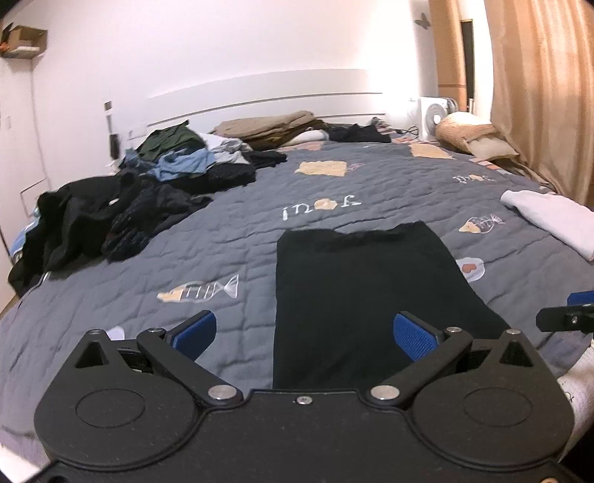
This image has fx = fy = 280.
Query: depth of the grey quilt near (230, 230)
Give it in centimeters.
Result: 60.0 centimeters
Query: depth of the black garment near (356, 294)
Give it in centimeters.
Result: 34.0 centimeters
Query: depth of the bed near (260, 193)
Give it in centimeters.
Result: 82.4 centimeters
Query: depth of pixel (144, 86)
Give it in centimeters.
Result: 150.8 centimeters
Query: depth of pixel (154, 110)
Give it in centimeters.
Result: 159.3 centimeters
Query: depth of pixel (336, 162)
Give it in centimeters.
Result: 109.2 centimeters
